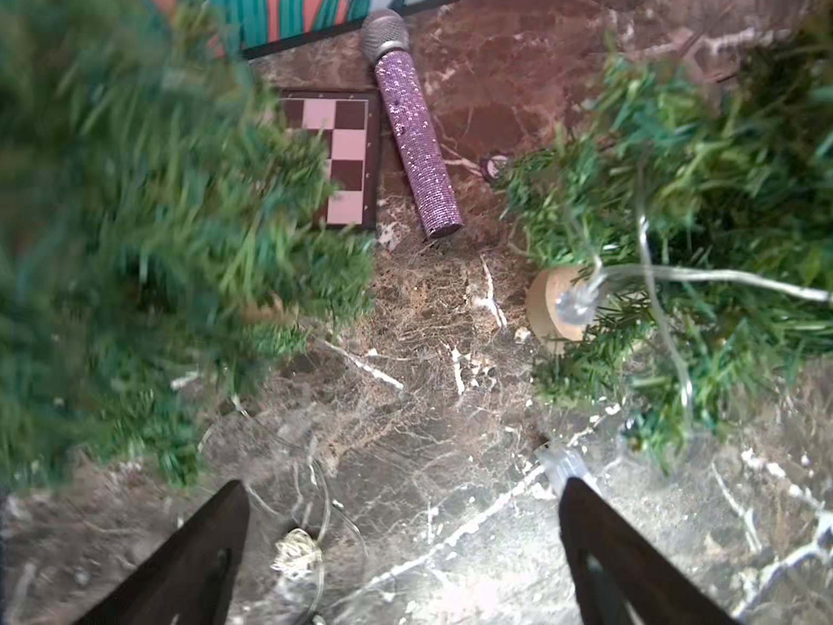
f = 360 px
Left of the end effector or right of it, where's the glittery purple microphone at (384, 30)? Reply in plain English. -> In the photo, the glittery purple microphone at (384, 30) is found to the left of the gripper.
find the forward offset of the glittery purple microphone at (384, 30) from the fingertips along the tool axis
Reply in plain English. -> In the gripper's forward direction, the gap from the tips to the glittery purple microphone at (384, 30) measures 0.38 m.
